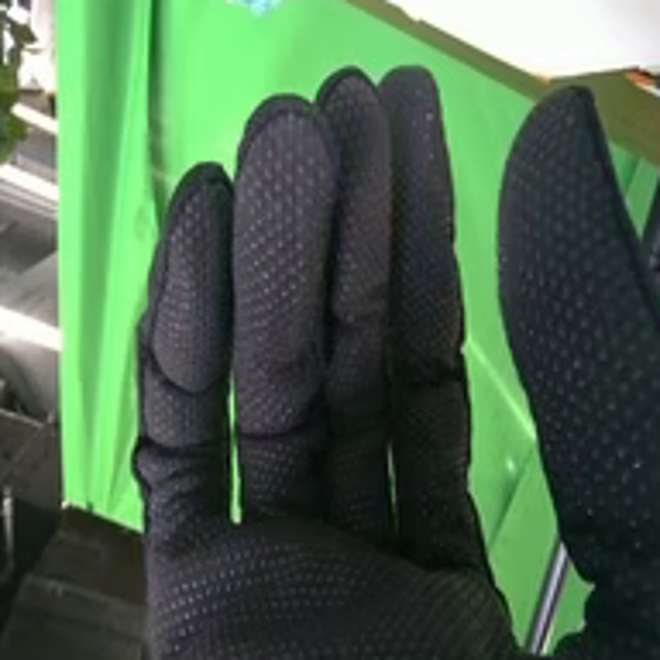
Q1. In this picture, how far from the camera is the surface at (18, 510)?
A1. 86.0 in.

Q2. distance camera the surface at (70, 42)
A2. 40.1 in.

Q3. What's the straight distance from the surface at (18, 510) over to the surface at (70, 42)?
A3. 74.5 in.

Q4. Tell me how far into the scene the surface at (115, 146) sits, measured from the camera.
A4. 43.7 in.

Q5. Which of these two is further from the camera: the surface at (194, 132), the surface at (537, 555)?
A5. The surface at (537, 555).

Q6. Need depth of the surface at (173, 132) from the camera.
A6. 43.2 in.

